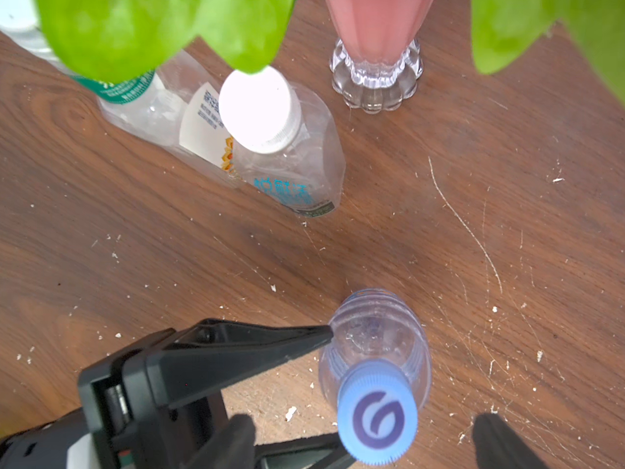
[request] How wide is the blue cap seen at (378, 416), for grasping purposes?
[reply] approximately 31 mm
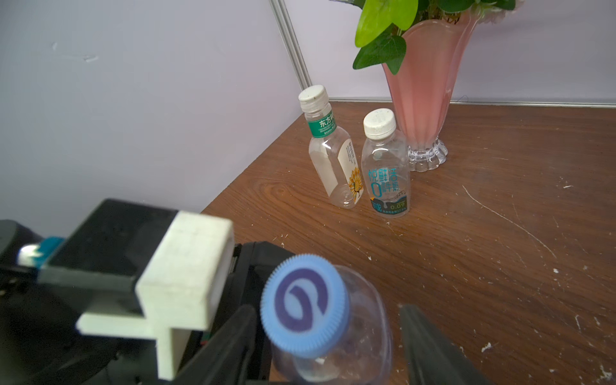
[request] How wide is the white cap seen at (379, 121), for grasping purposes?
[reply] approximately 39 mm
